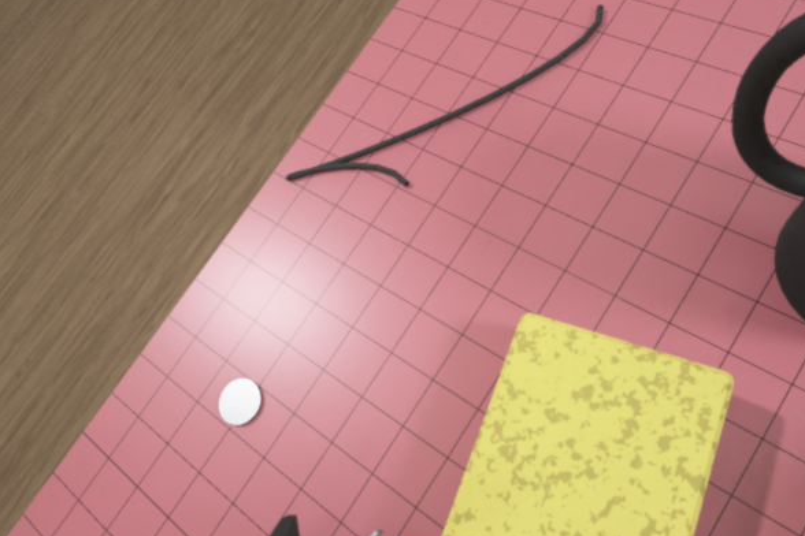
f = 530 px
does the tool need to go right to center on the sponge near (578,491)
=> Yes
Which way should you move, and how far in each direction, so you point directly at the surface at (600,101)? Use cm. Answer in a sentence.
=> You'd go 4.9 centimeters right and 9.0 centimeters up.
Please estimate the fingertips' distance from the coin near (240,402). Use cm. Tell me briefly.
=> 17.8 centimeters in a straight line.
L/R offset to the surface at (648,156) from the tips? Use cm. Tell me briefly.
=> Around 6.7 centimeters right.
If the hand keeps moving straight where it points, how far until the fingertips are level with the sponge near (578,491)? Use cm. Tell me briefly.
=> About 5.7 centimeters along the axis.
